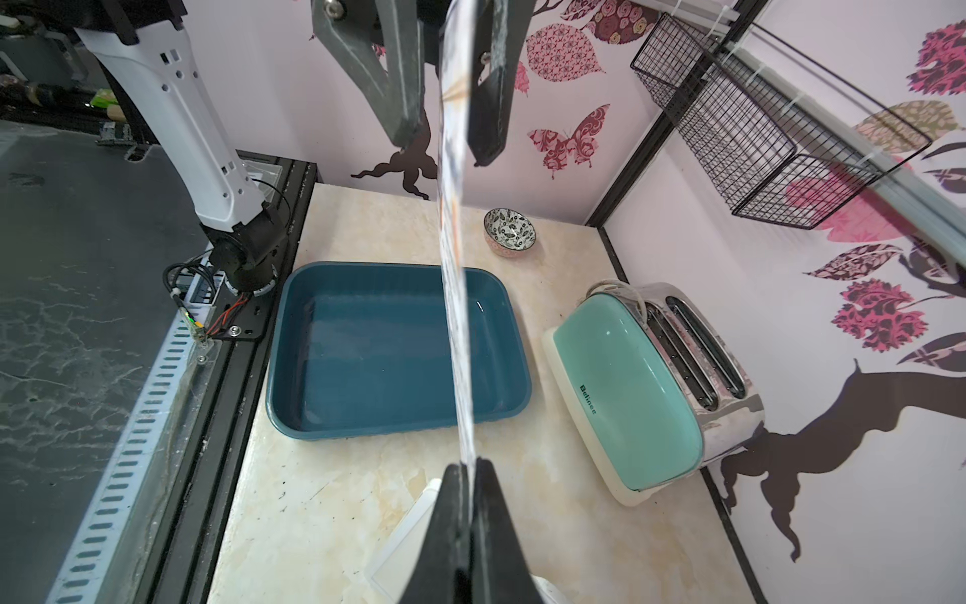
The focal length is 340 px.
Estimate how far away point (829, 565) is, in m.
0.46
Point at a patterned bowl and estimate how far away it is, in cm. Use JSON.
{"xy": [511, 233], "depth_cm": 77.8}
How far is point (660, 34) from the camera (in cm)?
62.4
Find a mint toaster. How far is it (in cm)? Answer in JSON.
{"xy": [662, 399], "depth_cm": 42.4}
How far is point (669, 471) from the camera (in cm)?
42.6
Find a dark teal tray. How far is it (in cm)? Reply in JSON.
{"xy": [360, 368], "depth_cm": 51.9}
